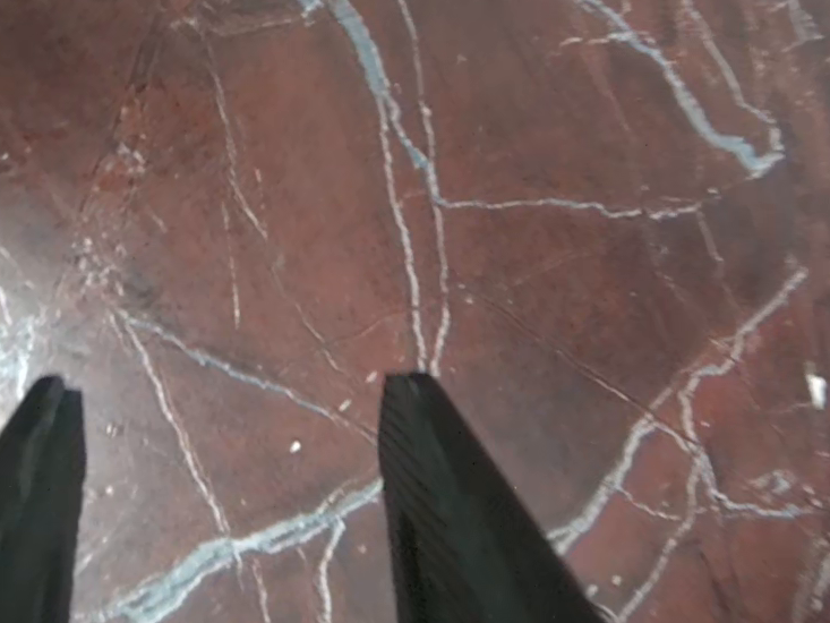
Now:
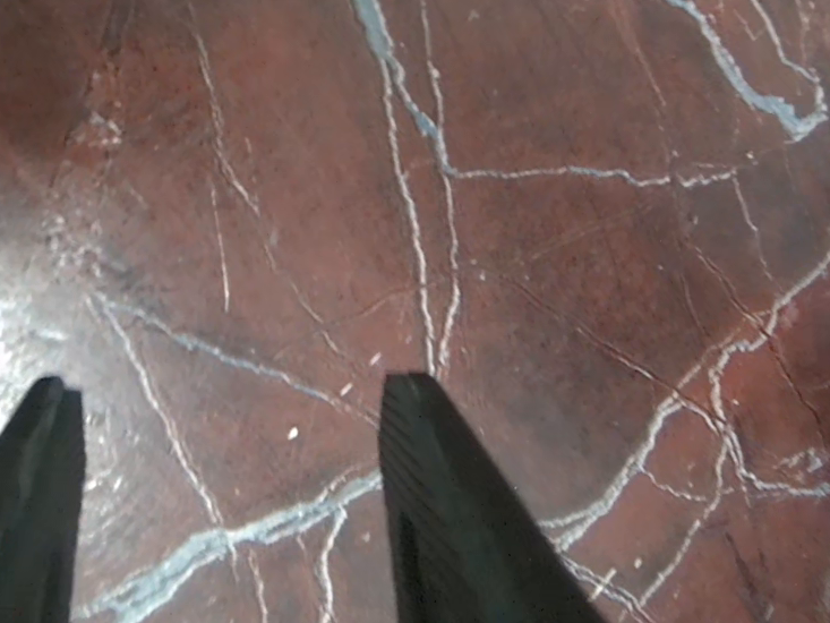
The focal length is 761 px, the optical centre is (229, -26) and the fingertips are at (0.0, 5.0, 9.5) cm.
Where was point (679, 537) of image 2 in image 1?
[655, 555]
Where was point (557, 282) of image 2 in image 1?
[538, 306]
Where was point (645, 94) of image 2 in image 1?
[616, 133]
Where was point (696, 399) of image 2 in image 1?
[669, 420]
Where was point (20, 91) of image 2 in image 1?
[57, 123]
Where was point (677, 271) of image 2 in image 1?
[649, 298]
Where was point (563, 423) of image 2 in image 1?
[545, 441]
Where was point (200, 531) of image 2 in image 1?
[209, 540]
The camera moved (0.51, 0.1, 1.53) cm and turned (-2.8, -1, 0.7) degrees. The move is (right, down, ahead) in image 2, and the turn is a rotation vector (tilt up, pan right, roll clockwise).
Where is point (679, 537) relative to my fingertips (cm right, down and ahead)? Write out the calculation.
Same point in image 1: (655, 555)
Lens distortion: small
With the camera's turn undone = (655, 555) rotated by (2.8, 1, -0.7) degrees = (664, 498)
Disparity in y = 498 - 537 = -39 px
Pixels from centre = 498 - (-26) = 524 px
Depth = (focal length · move down - pixels from centre · move ahead) / disparity = (761 · 0.1 - 524 · 1.53) / (-39) = (76.1 - 801.72) / (-39) = -725.62 / (-39) = 18.6 cm
Right of the camera ≈ 11.0 cm
Down from the camera ≈ 12.9 cm
From the fingertips = (right, down, depth) - fingertips = (11.0, 12.9, 18.6) - (0.0, 5.0, 9.5) = (11.0, 7.9, 9.1) cm
Would closing now pinch that exact spot? no
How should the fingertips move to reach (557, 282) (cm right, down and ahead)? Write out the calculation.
Same point in image 1: (538, 306)
Lens distortion: small, but non-square pixels can throw off triangulation
Depth by eye ≈ 15.4 cm
Right of the camera ≈ 6.6 cm
Down from the camera ≈ 5.8 cm
From the fingertips = (right, down, depth) - fingertips = (6.6, 5.8, 15.4) - (0.0, 5.0, 9.5) = (6.6, 0.8, 5.9) cm
Would closing now pinch that exact spot? no
